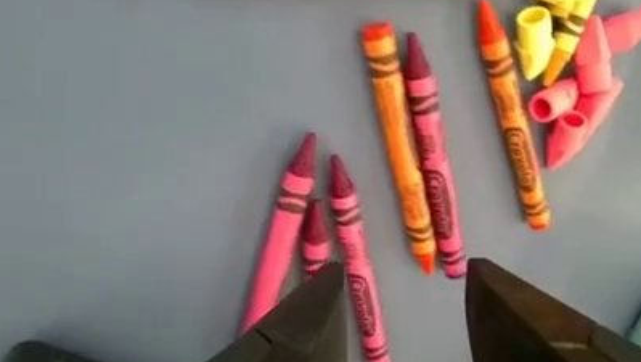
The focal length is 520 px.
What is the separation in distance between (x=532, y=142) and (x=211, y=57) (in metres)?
0.120

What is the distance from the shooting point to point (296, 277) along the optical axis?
17.3 cm

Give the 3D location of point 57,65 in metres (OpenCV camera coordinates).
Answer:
(-0.061, -0.027, 0.127)

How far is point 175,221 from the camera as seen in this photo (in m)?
0.151

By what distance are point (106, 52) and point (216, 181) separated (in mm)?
43

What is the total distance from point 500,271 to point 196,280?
0.097 m

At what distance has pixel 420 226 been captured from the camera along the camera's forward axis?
0.577 ft

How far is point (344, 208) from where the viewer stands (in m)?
0.163

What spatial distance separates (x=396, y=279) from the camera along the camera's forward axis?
190mm

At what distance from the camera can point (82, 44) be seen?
0.127 metres

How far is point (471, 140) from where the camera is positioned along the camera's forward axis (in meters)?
0.179

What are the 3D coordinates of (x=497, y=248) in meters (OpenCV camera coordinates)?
(0.071, 0.027, 0.203)

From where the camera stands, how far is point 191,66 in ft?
0.453

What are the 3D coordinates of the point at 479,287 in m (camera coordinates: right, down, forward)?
(0.029, 0.019, 0.092)

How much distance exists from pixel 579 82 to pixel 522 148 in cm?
3.1

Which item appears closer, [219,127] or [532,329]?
[532,329]

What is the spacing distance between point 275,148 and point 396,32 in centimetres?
4.9

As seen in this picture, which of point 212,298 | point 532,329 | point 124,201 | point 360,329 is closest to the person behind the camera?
point 532,329

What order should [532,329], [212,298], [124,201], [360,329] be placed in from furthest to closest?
[360,329], [212,298], [124,201], [532,329]

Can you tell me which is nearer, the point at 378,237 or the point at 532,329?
the point at 532,329

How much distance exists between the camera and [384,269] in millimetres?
186

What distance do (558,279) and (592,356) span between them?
0.587 ft

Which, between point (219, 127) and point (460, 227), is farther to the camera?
point (460, 227)
